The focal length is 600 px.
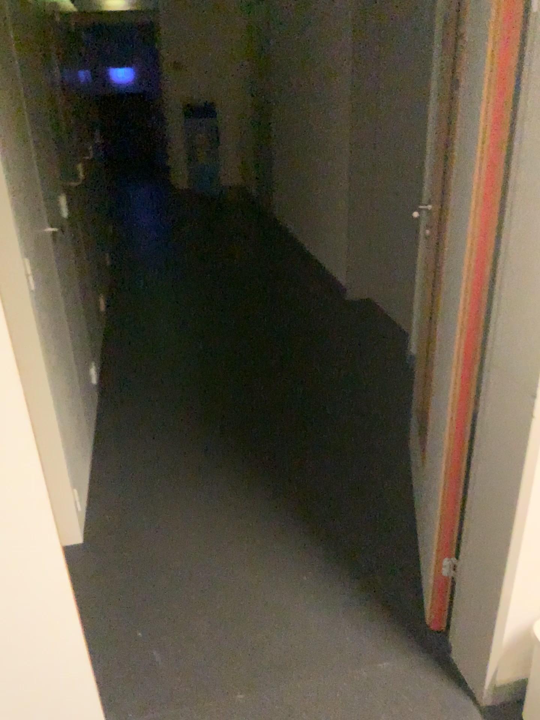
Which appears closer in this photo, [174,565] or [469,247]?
[469,247]

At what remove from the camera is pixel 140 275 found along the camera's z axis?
471 cm

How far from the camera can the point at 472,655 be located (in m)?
1.49

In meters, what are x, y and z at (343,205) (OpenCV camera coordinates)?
(0.51, -1.01, 4.15)

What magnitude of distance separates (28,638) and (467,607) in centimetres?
103

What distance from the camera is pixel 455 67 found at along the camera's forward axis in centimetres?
136

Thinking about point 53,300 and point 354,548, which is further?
point 53,300

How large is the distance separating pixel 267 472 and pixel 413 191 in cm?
173

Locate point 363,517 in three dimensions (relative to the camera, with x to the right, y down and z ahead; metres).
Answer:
(0.33, 0.59, 2.15)

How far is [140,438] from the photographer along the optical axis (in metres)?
2.66

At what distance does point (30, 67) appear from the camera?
2.33m

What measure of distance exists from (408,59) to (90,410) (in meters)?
2.35

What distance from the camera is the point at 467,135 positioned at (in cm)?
134

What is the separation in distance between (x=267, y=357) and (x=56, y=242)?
1.39 m

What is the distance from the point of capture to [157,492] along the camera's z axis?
7.59 ft

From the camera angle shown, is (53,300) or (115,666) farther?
(53,300)

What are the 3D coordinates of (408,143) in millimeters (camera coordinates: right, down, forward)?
(739, -1110, 3207)

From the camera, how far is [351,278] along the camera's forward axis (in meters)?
4.24

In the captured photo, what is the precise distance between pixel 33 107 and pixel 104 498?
1511 millimetres

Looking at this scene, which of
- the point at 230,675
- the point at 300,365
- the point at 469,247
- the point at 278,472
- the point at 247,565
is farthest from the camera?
the point at 300,365

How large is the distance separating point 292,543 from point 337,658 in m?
0.46

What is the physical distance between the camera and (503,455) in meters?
1.24

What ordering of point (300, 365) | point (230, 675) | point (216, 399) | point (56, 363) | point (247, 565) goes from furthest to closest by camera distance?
point (300, 365) > point (216, 399) > point (56, 363) > point (247, 565) > point (230, 675)
